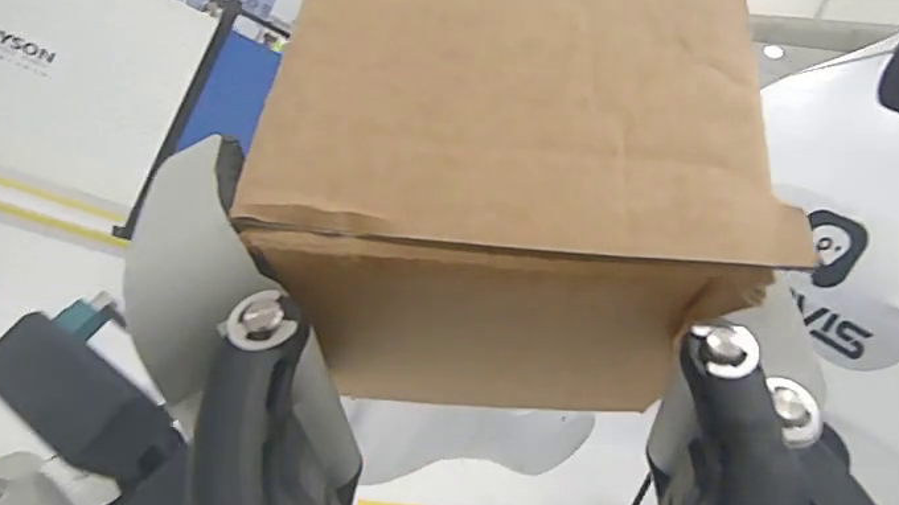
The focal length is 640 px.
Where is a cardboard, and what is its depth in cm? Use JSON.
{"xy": [505, 171], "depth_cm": 9.3}
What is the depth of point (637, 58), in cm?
10.5
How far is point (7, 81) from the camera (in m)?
2.43
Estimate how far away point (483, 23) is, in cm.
10.8
